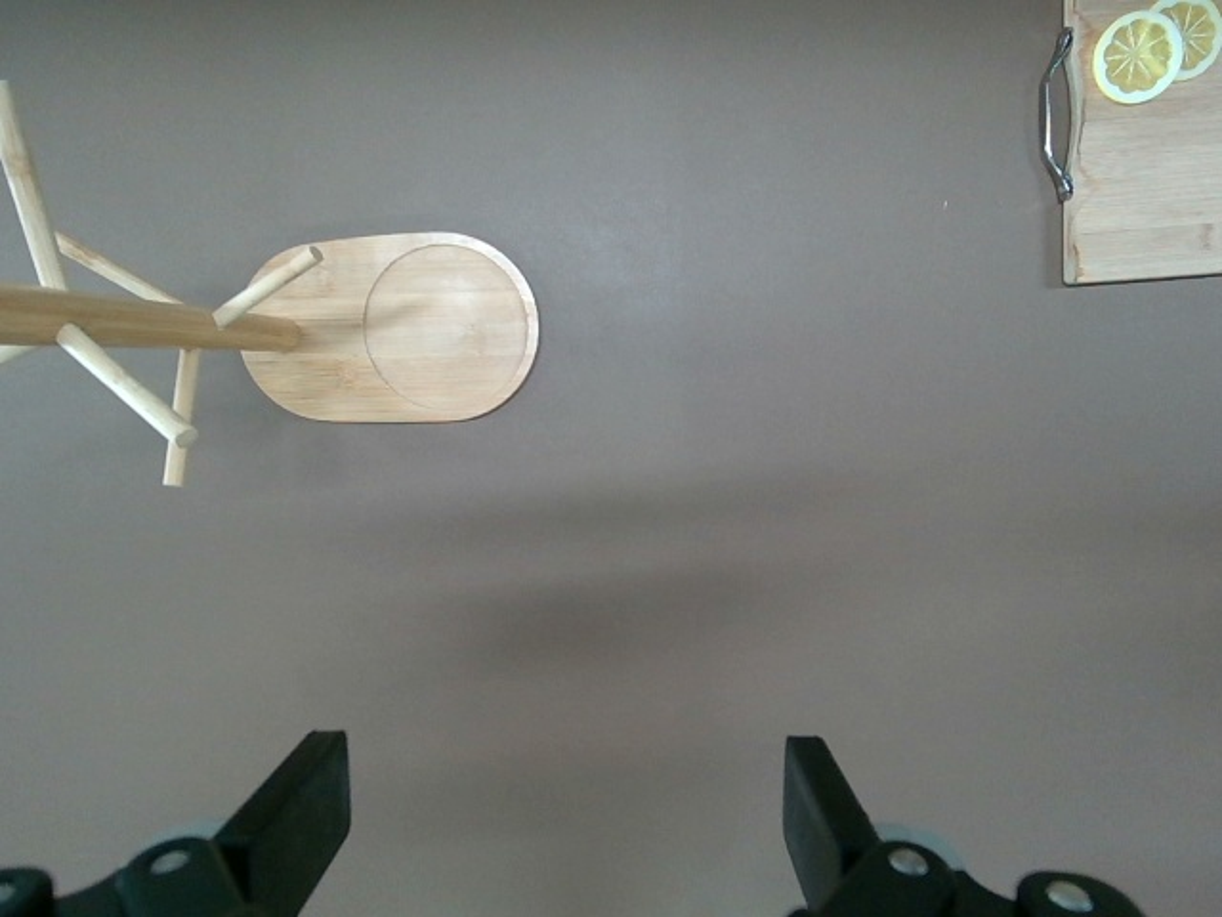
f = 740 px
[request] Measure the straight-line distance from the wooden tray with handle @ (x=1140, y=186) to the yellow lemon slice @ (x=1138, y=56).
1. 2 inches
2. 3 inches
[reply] 2. 3 inches
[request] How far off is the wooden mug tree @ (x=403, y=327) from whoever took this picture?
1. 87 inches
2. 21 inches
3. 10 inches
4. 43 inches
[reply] 2. 21 inches
